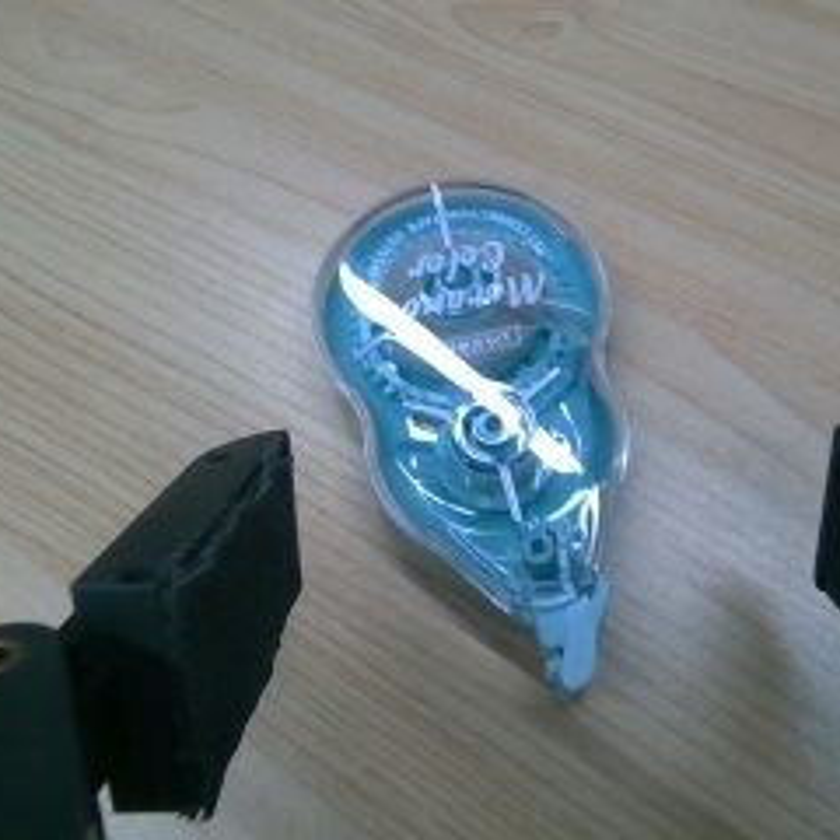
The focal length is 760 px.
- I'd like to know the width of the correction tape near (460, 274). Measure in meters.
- 0.041m
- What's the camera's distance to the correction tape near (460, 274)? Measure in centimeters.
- 13.7cm
